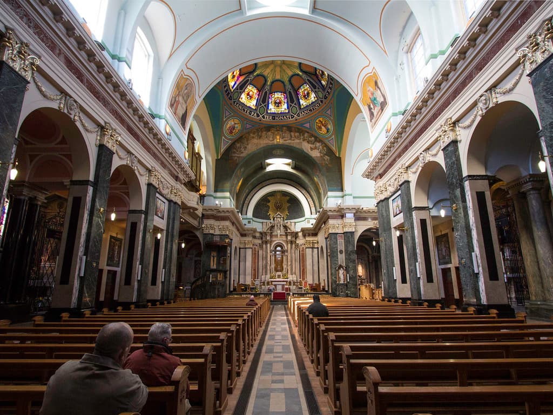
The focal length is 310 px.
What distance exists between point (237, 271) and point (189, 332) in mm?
24213

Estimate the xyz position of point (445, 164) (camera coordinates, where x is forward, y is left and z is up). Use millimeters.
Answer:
(8484, -4572, 1171)

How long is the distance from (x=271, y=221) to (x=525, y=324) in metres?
28.7

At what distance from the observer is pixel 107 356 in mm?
1858

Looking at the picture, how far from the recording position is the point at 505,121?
829 centimetres

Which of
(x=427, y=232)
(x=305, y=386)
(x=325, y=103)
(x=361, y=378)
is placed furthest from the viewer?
(x=325, y=103)

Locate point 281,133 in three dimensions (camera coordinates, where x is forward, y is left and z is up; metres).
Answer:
(24.09, -0.39, 5.69)

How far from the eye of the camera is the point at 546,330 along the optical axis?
4125mm

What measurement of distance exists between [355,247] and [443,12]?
49.2 ft

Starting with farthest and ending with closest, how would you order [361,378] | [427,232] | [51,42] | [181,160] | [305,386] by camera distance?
[181,160] → [427,232] → [51,42] → [305,386] → [361,378]

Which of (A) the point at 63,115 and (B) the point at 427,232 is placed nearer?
(A) the point at 63,115

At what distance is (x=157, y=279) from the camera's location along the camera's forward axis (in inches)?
482

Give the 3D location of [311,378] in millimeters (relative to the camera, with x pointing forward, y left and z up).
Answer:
(4605, -512, -2518)

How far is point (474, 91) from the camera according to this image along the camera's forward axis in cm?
735

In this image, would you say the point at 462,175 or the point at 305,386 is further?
the point at 462,175

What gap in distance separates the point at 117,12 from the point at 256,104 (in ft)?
47.1

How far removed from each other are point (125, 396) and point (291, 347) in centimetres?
575

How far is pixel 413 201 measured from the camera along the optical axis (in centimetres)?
1077

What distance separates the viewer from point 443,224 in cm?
1598

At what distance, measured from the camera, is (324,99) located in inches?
861

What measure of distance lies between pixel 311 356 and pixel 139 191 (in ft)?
27.3

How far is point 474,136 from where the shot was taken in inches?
296

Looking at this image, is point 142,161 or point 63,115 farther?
point 142,161
